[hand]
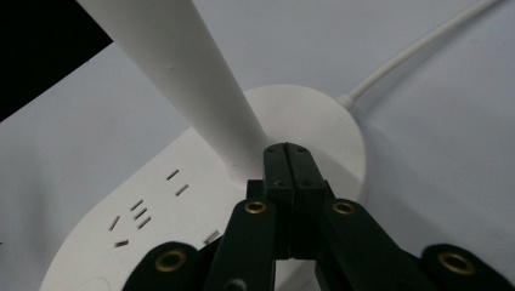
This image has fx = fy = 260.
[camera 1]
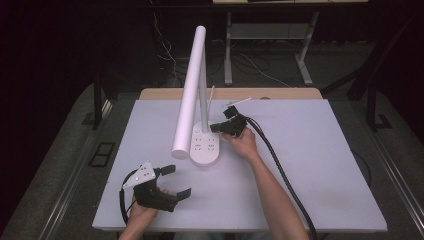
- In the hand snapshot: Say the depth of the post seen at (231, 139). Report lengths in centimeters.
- 9.9 cm.
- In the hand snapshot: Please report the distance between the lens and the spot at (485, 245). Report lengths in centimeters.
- 10.7 cm.
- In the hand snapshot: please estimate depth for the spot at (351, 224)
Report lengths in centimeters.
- 6.1 cm.
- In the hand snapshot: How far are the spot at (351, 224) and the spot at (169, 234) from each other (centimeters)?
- 9.1 cm.
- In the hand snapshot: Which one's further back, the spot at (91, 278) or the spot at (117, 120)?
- The spot at (117, 120).
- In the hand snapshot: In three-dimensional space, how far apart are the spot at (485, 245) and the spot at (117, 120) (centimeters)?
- 26.8 cm.
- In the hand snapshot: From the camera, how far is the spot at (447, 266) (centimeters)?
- 5.2 cm.
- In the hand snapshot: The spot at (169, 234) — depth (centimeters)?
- 12.3 cm.
